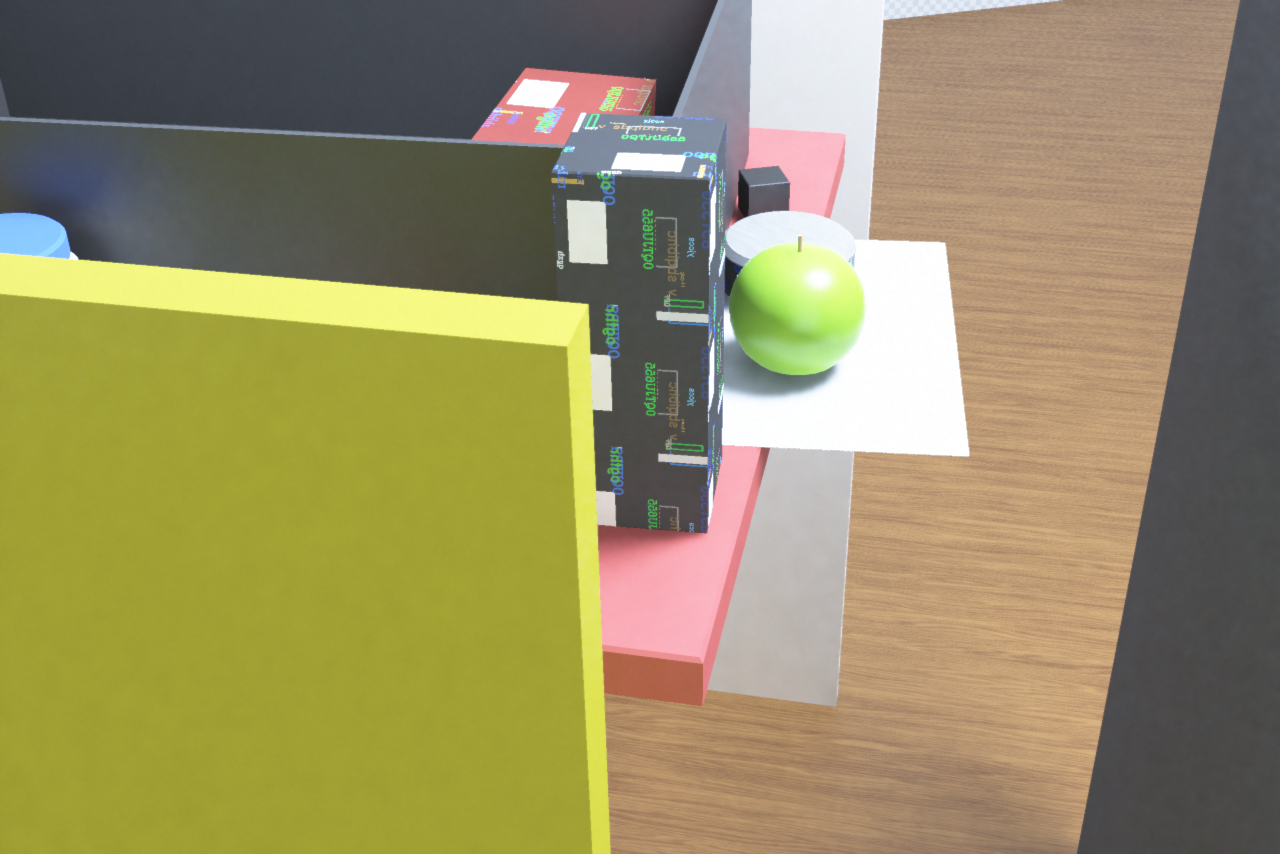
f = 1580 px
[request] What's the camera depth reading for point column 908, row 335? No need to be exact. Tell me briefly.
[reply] I'd say 37 inches.
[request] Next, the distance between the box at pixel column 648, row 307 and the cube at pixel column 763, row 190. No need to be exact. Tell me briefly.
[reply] Around 15 inches, point to point.
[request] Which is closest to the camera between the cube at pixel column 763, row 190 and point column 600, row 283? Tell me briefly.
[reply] Point column 600, row 283, by the look of it.
